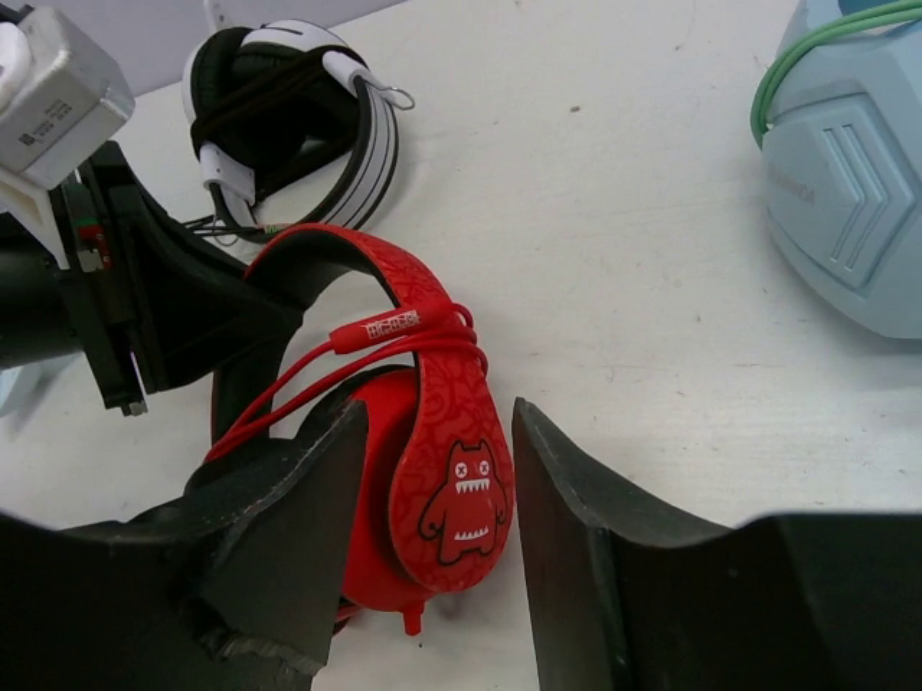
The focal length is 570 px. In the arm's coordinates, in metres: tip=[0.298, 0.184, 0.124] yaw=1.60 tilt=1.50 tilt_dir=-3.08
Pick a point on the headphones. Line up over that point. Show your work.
Headphones: pixel (280, 97)
Where the gripper would land: (493, 473)
Offset right in the picture ≈ -0.145 m
Offset up in the picture ≈ 0.291 m
Picture right, in the arm's axes = (cos(yaw), sin(yaw)) = (cos(1.60), sin(1.60)) = (-0.029, 1.000)
Picture up, in the arm's axes = (-sin(yaw), cos(yaw)) = (-1.000, -0.029)
Move = offset right × picture right + offset up × picture up = -0.145 × (-0.029, 1.000) + 0.291 × (-1.000, -0.029) = (-0.287, -0.153) m
Goal = tip + move = (0.298, 0.184) + (-0.287, -0.153) = (0.011, 0.031) m
Distance to move = √((-0.287)² + (-0.153)²) = 0.325 m
Lined up before moving (within 0.02 m)? 0.325 ≥ 0.02, so no
